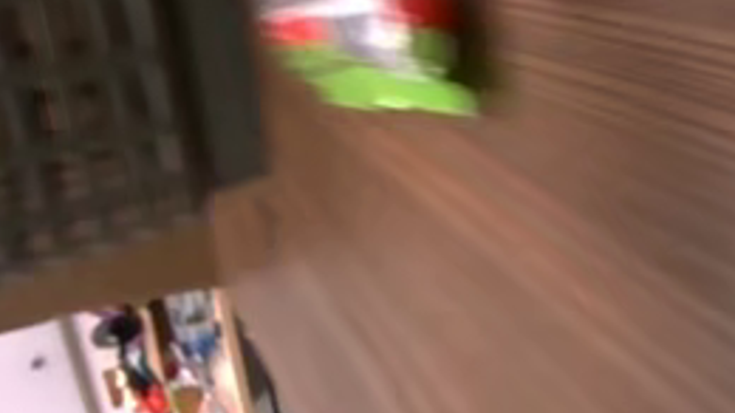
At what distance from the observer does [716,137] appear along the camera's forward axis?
138 millimetres

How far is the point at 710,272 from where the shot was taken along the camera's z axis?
14.7cm

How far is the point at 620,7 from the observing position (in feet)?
0.516

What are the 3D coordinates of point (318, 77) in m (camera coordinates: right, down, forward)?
(-0.015, -0.043, 0.325)

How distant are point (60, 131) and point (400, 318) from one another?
21.7 cm

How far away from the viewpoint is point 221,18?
49.1cm

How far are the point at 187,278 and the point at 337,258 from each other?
492mm

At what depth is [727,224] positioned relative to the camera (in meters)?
0.140

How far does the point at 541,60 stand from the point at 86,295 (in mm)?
683

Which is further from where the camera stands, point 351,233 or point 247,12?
point 247,12

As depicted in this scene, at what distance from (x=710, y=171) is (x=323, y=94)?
0.798 ft

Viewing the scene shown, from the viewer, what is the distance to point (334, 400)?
500 mm

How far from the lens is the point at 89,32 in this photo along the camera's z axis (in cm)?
46.7

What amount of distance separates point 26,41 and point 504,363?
0.302 meters

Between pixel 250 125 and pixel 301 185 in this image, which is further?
pixel 250 125

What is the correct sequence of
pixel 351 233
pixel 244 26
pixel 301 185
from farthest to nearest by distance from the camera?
pixel 244 26 > pixel 301 185 > pixel 351 233

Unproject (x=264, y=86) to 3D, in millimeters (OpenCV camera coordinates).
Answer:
(-47, -58, 479)

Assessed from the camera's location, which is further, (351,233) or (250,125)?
(250,125)

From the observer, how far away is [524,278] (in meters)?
0.222

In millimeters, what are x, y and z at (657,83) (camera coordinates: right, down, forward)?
(49, -21, 151)

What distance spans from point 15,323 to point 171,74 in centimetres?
39.4

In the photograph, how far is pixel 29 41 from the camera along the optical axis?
17.99 inches

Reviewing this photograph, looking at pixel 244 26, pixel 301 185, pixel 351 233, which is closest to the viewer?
pixel 351 233
